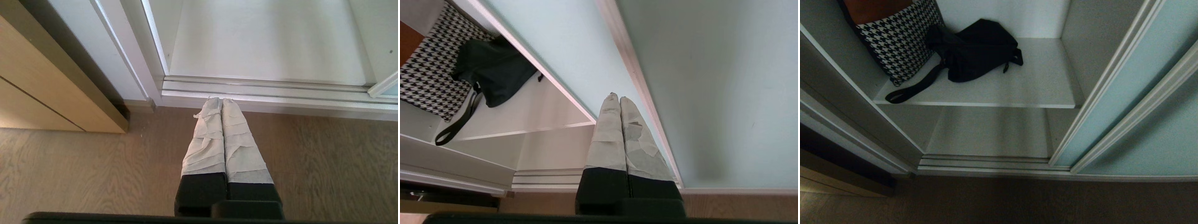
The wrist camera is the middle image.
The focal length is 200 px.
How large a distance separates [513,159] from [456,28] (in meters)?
0.68

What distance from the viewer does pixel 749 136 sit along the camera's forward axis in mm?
303

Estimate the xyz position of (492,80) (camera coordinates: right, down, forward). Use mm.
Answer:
(-350, -108, 653)

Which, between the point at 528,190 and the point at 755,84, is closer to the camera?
the point at 755,84

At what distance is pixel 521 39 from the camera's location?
8.12 inches

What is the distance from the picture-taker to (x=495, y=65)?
64.4 centimetres

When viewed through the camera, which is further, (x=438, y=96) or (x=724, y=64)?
(x=438, y=96)

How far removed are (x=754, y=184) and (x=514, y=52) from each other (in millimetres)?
906

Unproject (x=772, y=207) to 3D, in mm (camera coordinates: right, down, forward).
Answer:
(623, 340, 694)

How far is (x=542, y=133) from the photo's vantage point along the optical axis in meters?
1.16

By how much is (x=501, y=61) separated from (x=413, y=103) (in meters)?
0.34

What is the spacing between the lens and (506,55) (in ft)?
2.23

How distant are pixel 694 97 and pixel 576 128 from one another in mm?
892

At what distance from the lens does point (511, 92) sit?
0.66 metres

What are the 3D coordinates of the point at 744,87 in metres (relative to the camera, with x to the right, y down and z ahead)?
(0.149, -0.025, 0.198)

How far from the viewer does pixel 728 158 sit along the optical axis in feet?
1.36

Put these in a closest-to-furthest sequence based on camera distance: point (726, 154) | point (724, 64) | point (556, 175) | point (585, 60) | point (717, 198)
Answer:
1. point (724, 64)
2. point (585, 60)
3. point (726, 154)
4. point (717, 198)
5. point (556, 175)

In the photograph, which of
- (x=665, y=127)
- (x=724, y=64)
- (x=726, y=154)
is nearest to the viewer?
(x=724, y=64)

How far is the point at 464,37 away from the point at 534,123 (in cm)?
49.5

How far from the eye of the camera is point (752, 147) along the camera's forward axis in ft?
1.14

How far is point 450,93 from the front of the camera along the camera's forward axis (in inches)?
28.67

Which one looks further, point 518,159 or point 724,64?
point 518,159

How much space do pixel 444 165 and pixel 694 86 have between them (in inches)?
37.92
